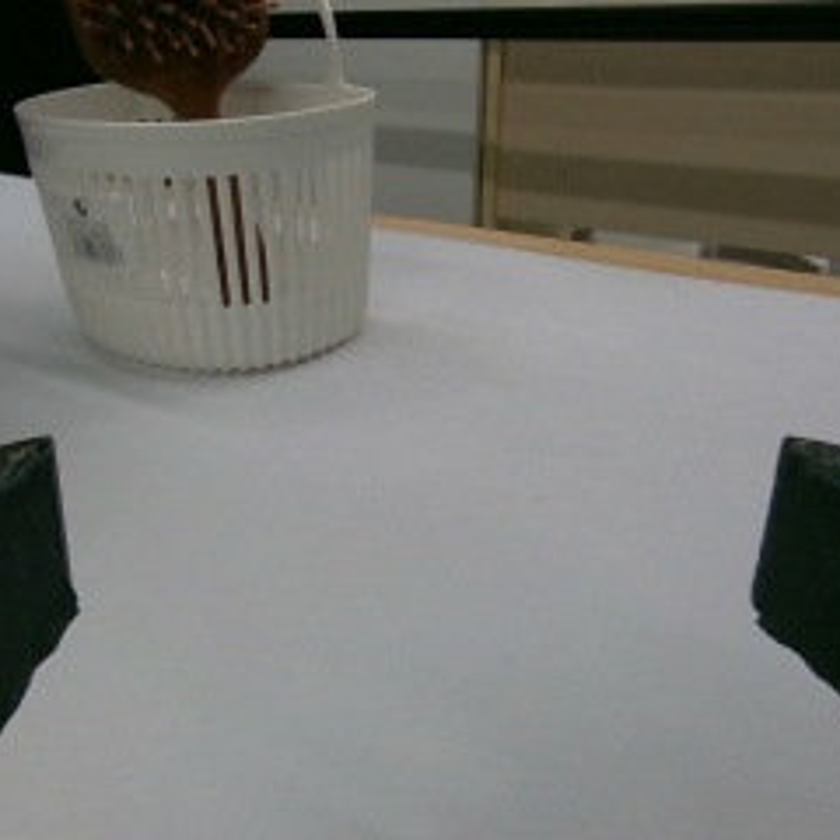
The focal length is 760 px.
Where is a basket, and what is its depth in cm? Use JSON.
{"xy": [204, 225], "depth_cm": 28.7}
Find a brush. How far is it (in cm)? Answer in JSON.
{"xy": [173, 43], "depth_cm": 31.2}
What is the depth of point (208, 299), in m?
0.302
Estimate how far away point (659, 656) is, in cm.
18.2
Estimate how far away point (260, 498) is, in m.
0.244
